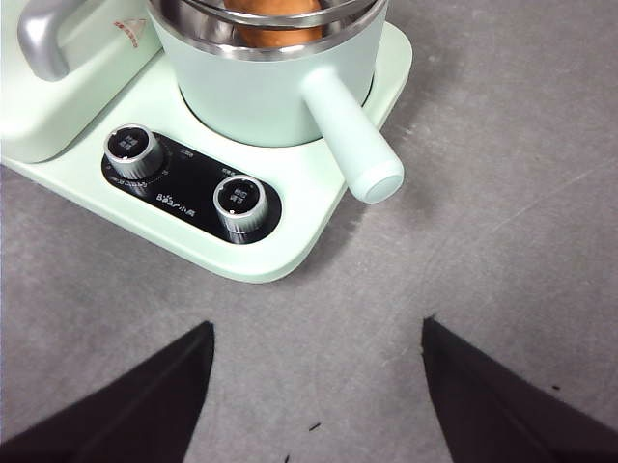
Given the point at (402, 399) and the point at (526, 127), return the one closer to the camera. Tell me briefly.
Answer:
The point at (402, 399) is nearer.
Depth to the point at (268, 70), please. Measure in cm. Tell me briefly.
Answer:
Around 25.1 centimetres.
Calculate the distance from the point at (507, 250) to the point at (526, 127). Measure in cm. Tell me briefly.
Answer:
Somewhere around 13.0 centimetres.
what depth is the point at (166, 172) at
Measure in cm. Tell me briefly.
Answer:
About 30.5 centimetres from the camera.
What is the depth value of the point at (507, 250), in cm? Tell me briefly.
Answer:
About 34.5 centimetres from the camera.
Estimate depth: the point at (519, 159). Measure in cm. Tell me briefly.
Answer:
It's 38.5 centimetres away.
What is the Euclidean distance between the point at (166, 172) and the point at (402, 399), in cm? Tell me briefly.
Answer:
Approximately 22.5 centimetres.
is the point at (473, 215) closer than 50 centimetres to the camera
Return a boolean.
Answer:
true
